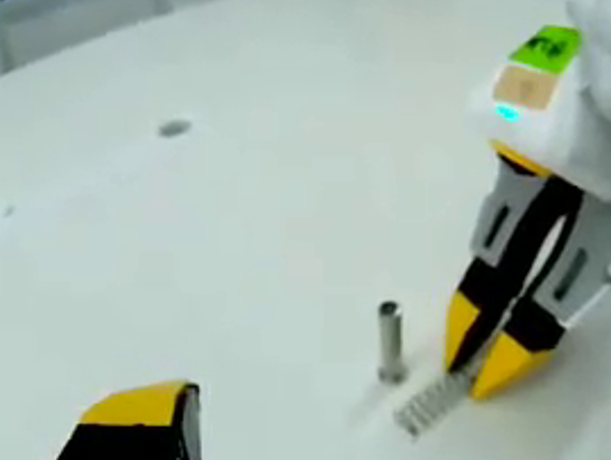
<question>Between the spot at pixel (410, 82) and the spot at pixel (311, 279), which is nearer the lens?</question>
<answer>The spot at pixel (311, 279)</answer>
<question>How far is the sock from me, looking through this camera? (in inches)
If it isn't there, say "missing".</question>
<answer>missing</answer>
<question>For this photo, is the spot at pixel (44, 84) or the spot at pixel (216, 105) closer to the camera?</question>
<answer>The spot at pixel (216, 105)</answer>
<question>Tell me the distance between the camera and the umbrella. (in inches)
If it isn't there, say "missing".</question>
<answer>missing</answer>
